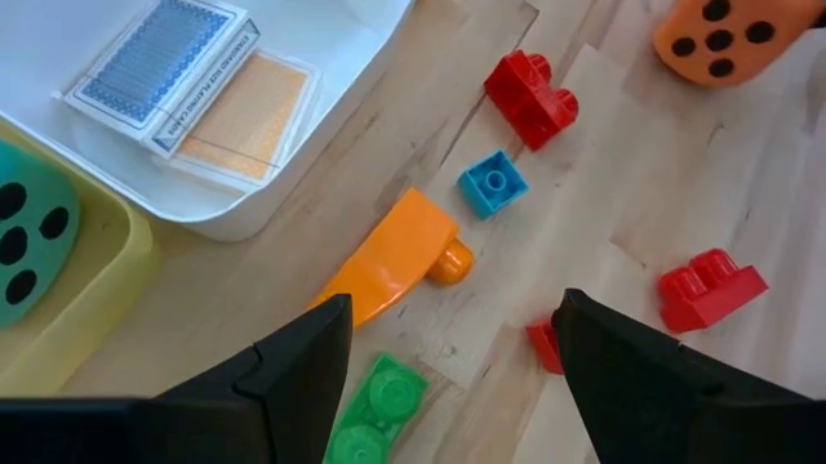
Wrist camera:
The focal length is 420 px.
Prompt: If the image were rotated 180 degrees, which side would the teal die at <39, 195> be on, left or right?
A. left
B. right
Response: B

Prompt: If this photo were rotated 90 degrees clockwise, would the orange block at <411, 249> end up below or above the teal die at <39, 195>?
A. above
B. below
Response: B

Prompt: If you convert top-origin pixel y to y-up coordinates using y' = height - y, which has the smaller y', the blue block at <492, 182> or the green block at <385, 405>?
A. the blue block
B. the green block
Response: B

